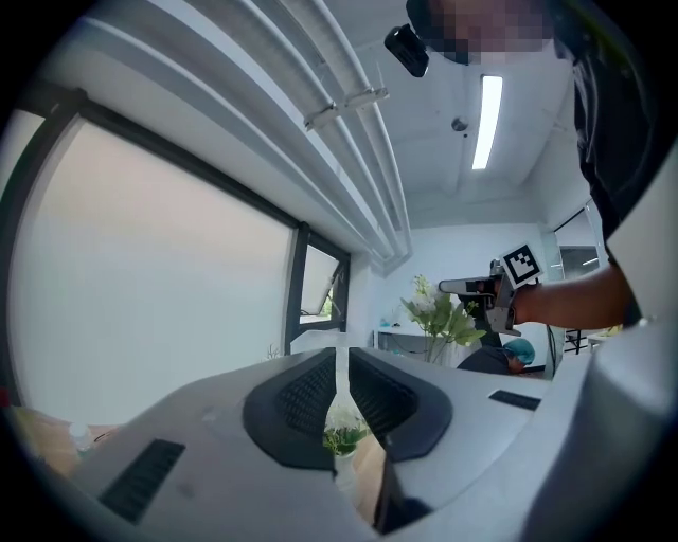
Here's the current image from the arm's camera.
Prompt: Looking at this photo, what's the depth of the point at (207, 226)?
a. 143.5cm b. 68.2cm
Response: b.

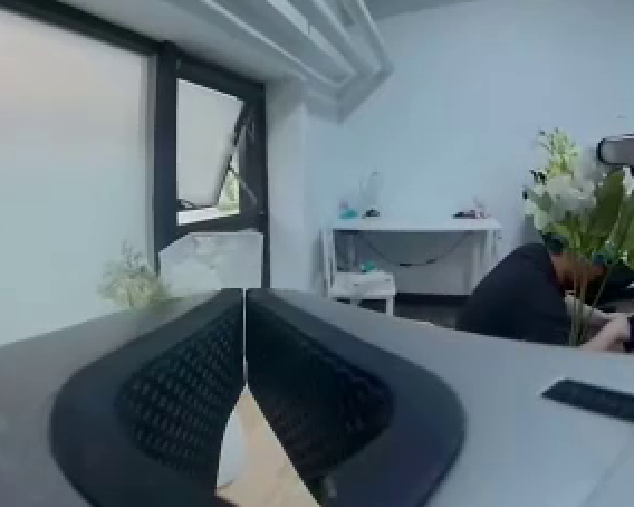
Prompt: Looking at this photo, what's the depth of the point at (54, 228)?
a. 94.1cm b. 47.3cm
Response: a.

